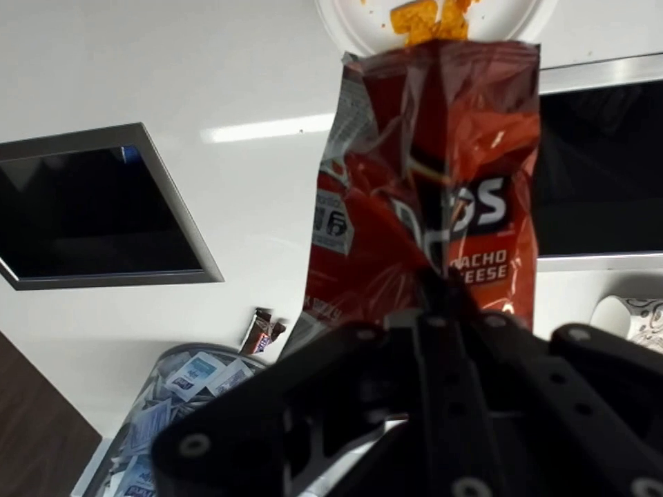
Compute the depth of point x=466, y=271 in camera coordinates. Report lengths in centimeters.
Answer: 15.6
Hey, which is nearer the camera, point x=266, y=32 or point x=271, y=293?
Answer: point x=266, y=32
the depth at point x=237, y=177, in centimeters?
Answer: 45.3
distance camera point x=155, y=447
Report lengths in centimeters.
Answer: 8.5
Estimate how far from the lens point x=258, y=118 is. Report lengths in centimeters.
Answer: 40.9
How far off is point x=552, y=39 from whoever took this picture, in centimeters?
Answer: 32.5
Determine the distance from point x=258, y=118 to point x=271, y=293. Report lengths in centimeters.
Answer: 20.7
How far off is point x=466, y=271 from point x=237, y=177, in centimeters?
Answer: 33.0
